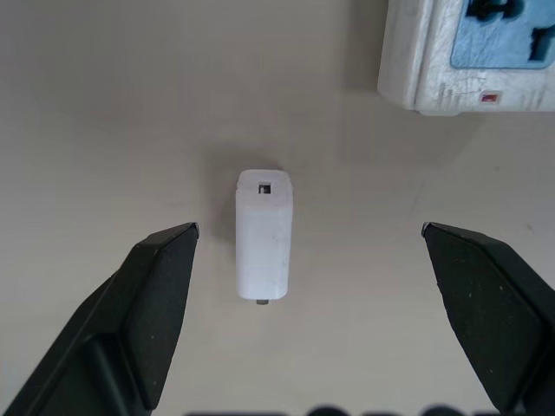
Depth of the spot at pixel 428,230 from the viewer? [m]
0.102
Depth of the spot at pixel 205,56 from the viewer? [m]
0.125
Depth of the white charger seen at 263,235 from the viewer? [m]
0.130
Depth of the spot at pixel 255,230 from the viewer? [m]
0.129
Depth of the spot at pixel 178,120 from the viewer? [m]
0.136
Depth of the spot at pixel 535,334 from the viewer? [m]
0.060
